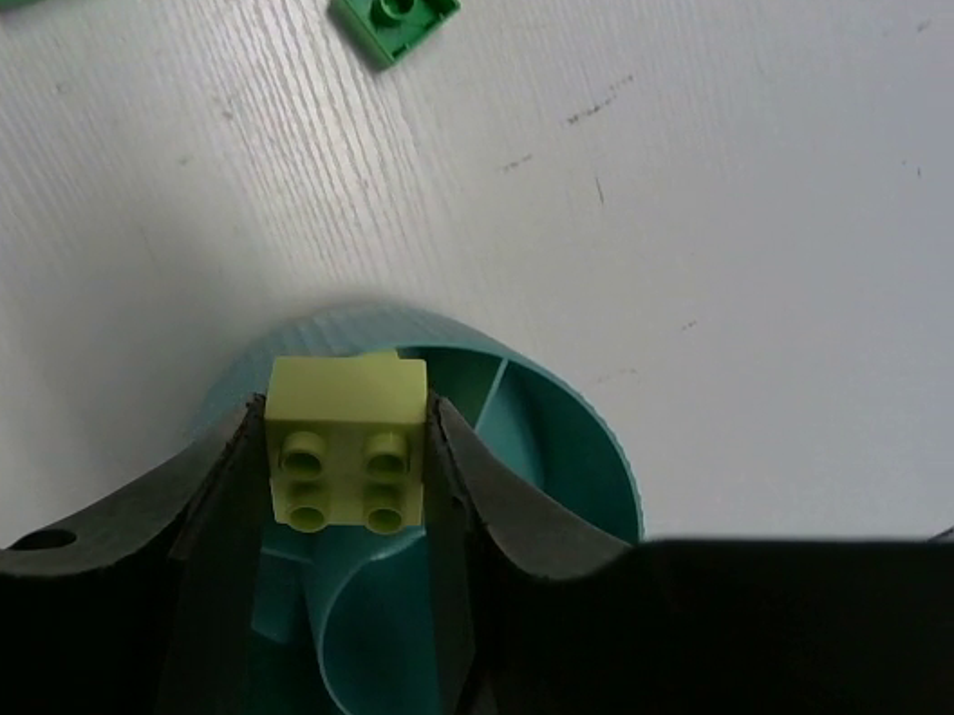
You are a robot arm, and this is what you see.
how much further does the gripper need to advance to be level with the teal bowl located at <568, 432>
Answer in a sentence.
I'd say 3.6 cm.

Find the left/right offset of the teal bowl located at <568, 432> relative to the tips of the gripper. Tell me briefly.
For the teal bowl located at <568, 432>: 6.6 cm right.

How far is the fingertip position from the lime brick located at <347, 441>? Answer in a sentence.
That's about 1.4 cm.

